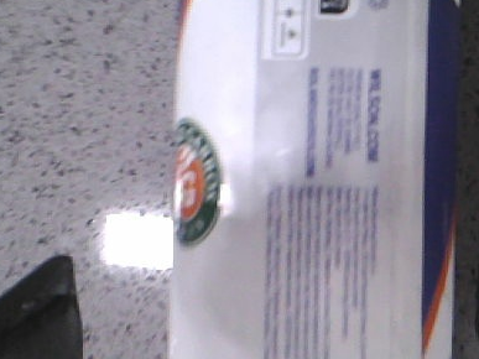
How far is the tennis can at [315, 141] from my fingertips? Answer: Estimated at 3.1 centimeters.
